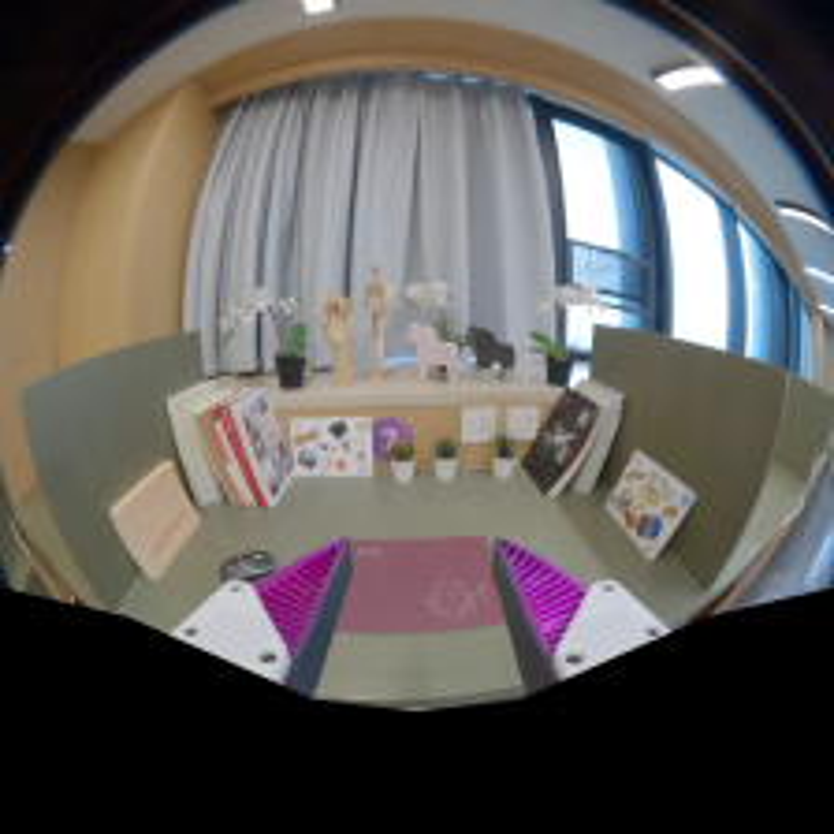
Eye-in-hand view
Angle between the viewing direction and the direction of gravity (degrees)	71
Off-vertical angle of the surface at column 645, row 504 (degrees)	22
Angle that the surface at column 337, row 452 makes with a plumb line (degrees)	10
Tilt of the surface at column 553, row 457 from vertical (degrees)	26
